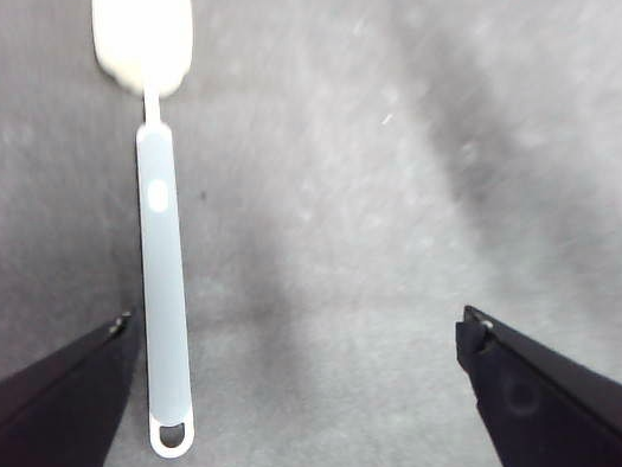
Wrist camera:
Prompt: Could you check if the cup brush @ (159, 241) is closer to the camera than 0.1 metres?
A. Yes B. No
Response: B

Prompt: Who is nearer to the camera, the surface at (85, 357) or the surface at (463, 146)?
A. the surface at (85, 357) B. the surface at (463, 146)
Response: A

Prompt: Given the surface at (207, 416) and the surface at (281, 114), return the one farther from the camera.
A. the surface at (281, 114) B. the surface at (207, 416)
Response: A

